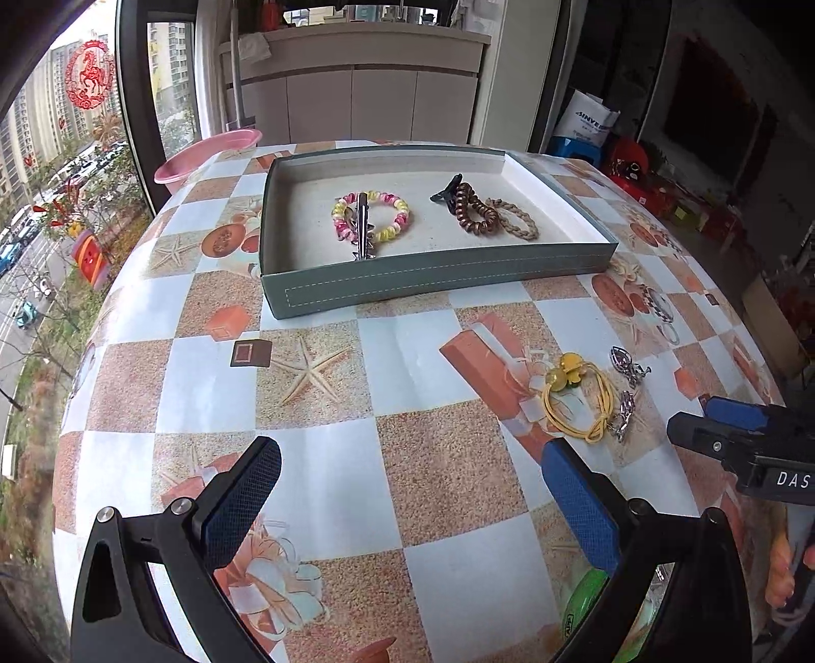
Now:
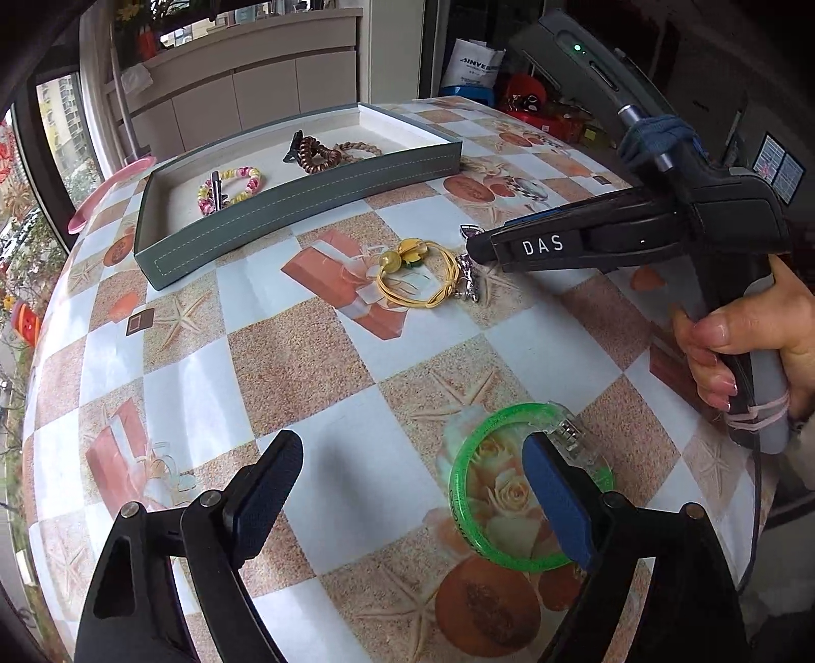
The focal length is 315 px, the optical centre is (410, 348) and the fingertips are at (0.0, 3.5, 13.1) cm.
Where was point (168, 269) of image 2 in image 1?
[299, 302]
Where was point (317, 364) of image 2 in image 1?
[477, 480]
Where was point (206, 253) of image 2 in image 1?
[349, 297]
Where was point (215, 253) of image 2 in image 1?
[359, 299]
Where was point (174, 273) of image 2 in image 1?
[305, 307]
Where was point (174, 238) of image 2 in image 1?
[318, 272]
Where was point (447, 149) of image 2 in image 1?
[606, 249]
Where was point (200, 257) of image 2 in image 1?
[340, 300]
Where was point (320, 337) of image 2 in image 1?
[482, 450]
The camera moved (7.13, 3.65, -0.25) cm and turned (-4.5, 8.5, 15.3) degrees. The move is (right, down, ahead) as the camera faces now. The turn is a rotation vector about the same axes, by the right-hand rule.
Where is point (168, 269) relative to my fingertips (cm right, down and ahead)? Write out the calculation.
Match in image 1: (299, 302)
Lens distortion: too large to triangulate
Depth ≈ 16.8 cm
Right of the camera ≈ -17.0 cm
Down from the camera ≈ -5.6 cm
Offset = (right, down, depth) - fingertips = (-17.0, -5.6, 16.8) - (0.0, 3.5, 13.1) = (-17.0, -9.1, 3.7) cm
Between the fingers? no
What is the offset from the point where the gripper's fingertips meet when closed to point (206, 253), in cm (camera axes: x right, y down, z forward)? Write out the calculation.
Match in image 1: (349, 297)
Lens distortion: too large to triangulate
Depth ≈ 18.2 cm
Right of the camera ≈ -14.5 cm
Down from the camera ≈ -6.8 cm
Offset = (right, down, depth) - fingertips = (-14.5, -6.8, 18.2) - (0.0, 3.5, 13.1) = (-14.5, -10.3, 5.1) cm
Between the fingers? no
